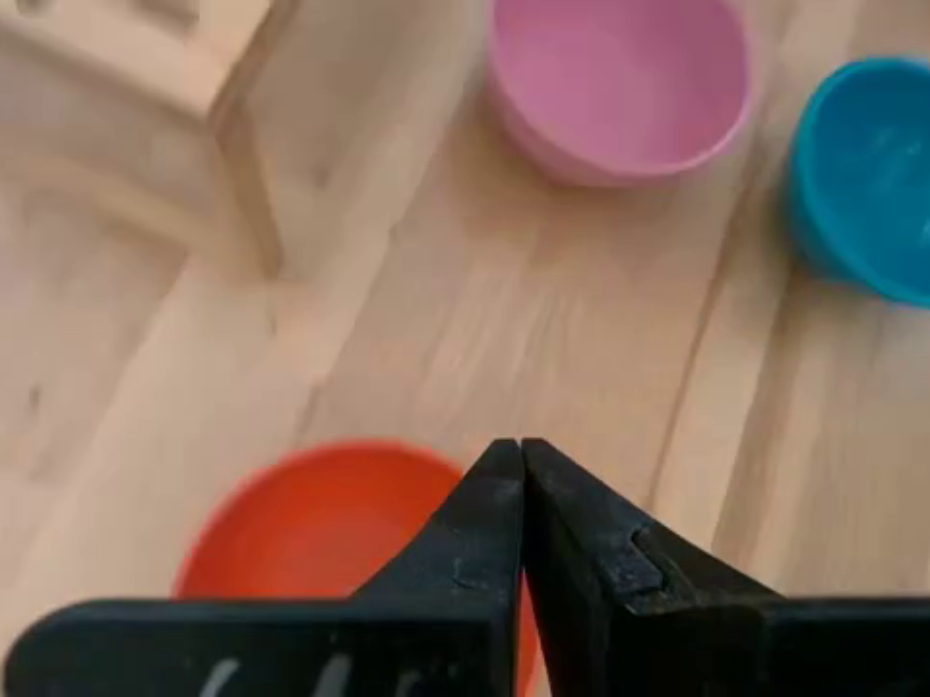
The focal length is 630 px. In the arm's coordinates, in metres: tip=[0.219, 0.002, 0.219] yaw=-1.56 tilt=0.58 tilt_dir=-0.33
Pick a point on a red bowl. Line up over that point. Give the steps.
Red bowl: pixel (343, 500)
Going straight down, the gripper lands at: (401, 475)
Offset right in the image ≈ -0.027 m
Offset up in the image ≈ -0.012 m
Image right, in the arm's axes = (cos(yaw), sin(yaw)) = (cos(-1.56), sin(-1.56)) = (0.011, -1.000)
Image up, in the arm's axes = (-sin(yaw), cos(yaw)) = (1.000, 0.011)
Move = offset right * image right + offset up * image up = -0.027 * (0.011, -1.000) + (-0.012) * (1.000, 0.011) = (-0.012, 0.027) m
New position = tip + move = (0.219, 0.002) + (-0.012, 0.027) = (0.207, 0.029) m
Length of the move = sqrt((-0.012)^2 + 0.027^2) = 0.030 m
Lined up already (within 0.02 m)? 0.030 >= 0.02, so no
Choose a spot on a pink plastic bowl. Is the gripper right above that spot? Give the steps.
Pink plastic bowl: pixel (620, 70)
Going straight down, the gripper lands at: (401, 475)
Offset right in the image ≈ 0.128 m
Offset up in the image ≈ 0.240 m
Image right, in the arm's axes = (cos(yaw), sin(yaw)) = (cos(-1.56), sin(-1.56)) = (0.011, -1.000)
Image up, in the arm's axes = (-sin(yaw), cos(yaw)) = (1.000, 0.011)
Move = offset right * image right + offset up * image up = 0.128 * (0.011, -1.000) + 0.240 * (1.000, 0.011) = (0.241, -0.125) m
New position = tip + move = (0.219, 0.002) + (0.241, -0.125) = (0.460, -0.123) m
Length of the move = sqrt(0.241^2 + (-0.125)^2) = 0.271 m
Lined up (within 0.02 m)? 0.271 >= 0.02, so no
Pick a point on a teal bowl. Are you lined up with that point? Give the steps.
Teal bowl: pixel (909, 182)
Going straight down, the gripper lands at: (401, 475)
Offset right in the image ≈ 0.314 m
Offset up in the image ≈ 0.179 m
Image right, in the arm's axes = (cos(yaw), sin(yaw)) = (cos(-1.56), sin(-1.56)) = (0.011, -1.000)
Image up, in the arm's axes = (-sin(yaw), cos(yaw)) = (1.000, 0.011)
Move = offset right * image right + offset up * image up = 0.314 * (0.011, -1.000) + 0.179 * (1.000, 0.011) = (0.182, -0.312) m
New position = tip + move = (0.219, 0.002) + (0.182, -0.312) = (0.401, -0.310) m
Length of the move = sqrt(0.182^2 + (-0.312)^2) = 0.361 m
Lined up (within 0.02 m)? 0.361 >= 0.02, so no
